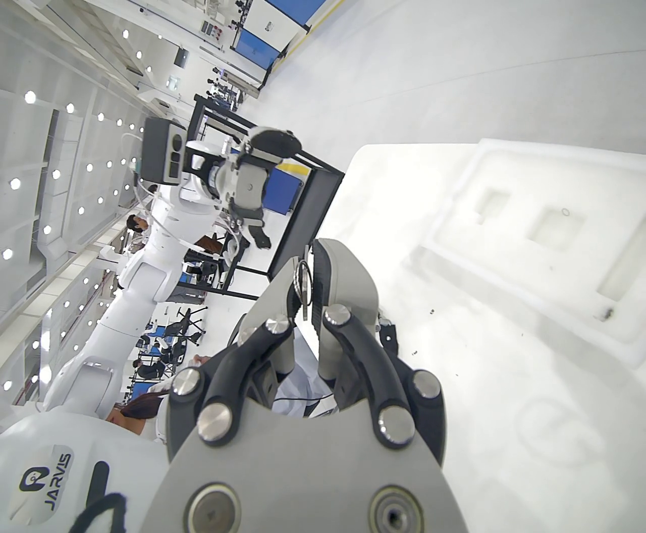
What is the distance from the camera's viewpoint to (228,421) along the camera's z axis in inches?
2.18

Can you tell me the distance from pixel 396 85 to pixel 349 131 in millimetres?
512

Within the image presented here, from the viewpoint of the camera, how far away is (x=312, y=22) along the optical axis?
3.761 meters

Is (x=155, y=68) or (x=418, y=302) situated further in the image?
(x=155, y=68)

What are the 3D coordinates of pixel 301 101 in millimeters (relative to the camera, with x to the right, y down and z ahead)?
(-217, -2202, 3334)

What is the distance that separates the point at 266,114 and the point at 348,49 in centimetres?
267.3

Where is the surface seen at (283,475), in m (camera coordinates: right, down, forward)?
(-0.007, 0.048, 0.049)

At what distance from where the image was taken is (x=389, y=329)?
481 mm

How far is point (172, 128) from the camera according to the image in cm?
24.3

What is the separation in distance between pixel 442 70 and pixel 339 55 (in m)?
1.817

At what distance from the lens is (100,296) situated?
5125mm

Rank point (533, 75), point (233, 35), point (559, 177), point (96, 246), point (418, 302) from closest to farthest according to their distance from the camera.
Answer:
point (559, 177), point (418, 302), point (533, 75), point (233, 35), point (96, 246)

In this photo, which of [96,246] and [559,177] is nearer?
[559,177]

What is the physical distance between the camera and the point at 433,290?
43.8 cm

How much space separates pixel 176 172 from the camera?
0.266 m

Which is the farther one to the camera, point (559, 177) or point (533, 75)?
point (533, 75)

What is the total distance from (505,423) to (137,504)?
513 millimetres

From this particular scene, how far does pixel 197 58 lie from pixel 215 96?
3.369 ft

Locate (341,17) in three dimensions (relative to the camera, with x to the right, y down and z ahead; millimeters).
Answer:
(321, -3069, 2887)

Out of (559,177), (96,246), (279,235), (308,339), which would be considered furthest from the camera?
(96,246)

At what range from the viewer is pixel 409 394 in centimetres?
6.9

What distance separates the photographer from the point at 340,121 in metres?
2.258

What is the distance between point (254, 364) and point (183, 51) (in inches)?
312.27
